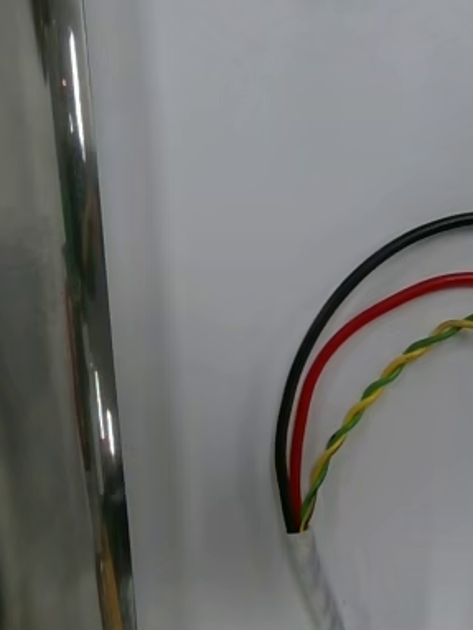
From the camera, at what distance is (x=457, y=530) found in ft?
0.348

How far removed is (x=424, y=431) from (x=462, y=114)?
0.162 feet

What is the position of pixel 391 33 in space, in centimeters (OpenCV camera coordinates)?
(2.3, -4.1, 10.0)

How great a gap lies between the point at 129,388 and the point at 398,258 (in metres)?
0.050

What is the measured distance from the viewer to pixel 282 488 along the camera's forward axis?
10.9cm

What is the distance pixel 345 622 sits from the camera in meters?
0.111

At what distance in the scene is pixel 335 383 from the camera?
0.107m

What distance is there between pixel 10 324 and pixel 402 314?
6.0 cm

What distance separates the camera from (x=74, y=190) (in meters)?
0.106

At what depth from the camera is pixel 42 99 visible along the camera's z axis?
0.100 meters

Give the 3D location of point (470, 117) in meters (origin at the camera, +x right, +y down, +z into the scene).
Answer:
(0.035, -0.029, 0.099)

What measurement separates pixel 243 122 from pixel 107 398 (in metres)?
0.050

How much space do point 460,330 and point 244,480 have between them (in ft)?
0.144

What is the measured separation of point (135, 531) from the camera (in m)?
0.115

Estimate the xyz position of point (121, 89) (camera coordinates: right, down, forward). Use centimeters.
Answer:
(-1.8, -3.5, 10.7)

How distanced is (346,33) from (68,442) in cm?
7.6

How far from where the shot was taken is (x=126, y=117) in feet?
0.354

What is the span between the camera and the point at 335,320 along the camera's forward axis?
0.347 ft
